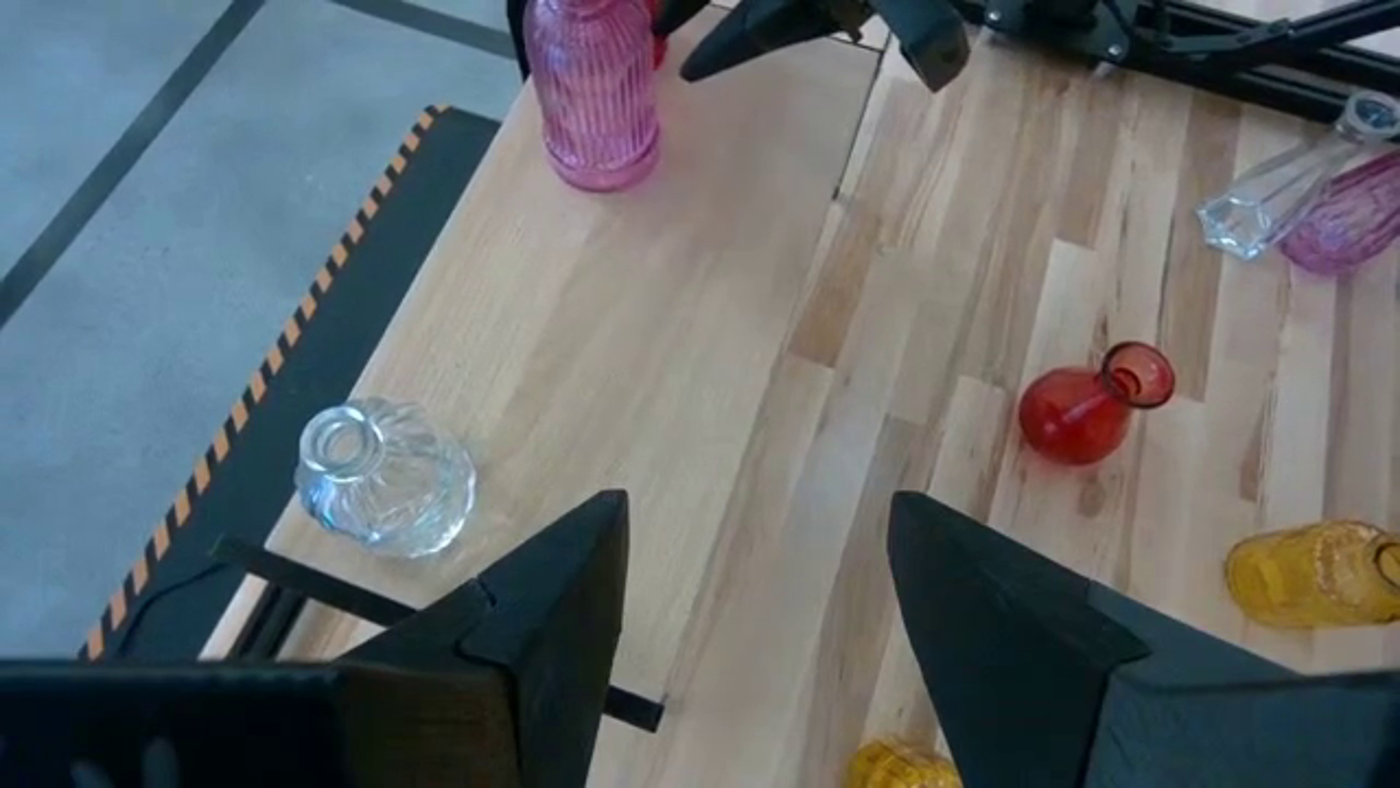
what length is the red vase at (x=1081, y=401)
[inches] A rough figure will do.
4 inches.
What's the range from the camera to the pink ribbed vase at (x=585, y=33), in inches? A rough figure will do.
The depth is 13 inches.
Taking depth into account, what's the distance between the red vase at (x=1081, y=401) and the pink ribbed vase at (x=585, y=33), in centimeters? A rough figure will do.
It's about 36 centimeters.
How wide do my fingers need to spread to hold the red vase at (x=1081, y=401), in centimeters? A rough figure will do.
Close to 6 centimeters.
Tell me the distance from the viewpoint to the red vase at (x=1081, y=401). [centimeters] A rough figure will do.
Roughly 45 centimeters.
